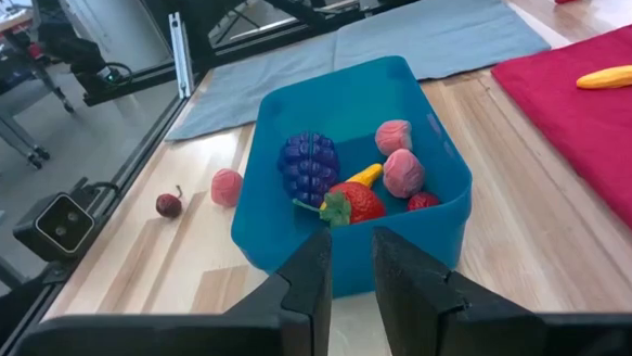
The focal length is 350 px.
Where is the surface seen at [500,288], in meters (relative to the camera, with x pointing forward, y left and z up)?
(0.189, -0.099, -0.059)

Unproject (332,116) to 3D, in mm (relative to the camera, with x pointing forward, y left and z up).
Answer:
(325, -15, 56)

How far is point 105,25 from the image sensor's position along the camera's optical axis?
128.73 inches

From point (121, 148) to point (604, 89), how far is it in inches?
111.83

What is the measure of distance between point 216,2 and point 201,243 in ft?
1.580

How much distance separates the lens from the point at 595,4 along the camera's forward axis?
1.298ft

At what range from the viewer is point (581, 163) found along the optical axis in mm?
228

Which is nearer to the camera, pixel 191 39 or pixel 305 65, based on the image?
pixel 305 65

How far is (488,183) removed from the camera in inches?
9.72

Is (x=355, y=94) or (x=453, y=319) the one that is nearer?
(x=453, y=319)

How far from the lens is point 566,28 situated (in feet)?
1.232

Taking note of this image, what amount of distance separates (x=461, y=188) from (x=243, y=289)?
15.6 cm

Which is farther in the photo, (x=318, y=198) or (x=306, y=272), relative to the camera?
(x=318, y=198)

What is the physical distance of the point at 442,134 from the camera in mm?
206

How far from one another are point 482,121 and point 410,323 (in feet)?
0.894

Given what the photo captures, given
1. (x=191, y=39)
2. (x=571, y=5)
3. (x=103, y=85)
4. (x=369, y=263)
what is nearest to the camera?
(x=369, y=263)

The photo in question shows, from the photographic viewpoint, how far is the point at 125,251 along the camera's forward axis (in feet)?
1.040

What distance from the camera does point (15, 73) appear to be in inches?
124.06

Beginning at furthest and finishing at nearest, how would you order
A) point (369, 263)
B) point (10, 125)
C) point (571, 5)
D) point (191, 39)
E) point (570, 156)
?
point (10, 125), point (191, 39), point (571, 5), point (570, 156), point (369, 263)

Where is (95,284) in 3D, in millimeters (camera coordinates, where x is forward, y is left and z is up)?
(294, 184, -89)

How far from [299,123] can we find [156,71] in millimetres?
494

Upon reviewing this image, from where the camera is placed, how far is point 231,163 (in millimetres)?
377

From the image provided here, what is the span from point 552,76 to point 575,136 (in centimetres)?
9.0
